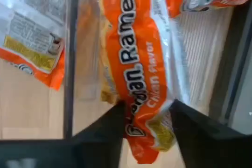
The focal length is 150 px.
With respect to the gripper tips, the lateral displacement of the orange ramen packet @ (142, 79) is 3 millimeters to the left.
Judging by the wrist camera, the tool tip reaches alignment with the orange ramen packet @ (142, 79) by moving up.
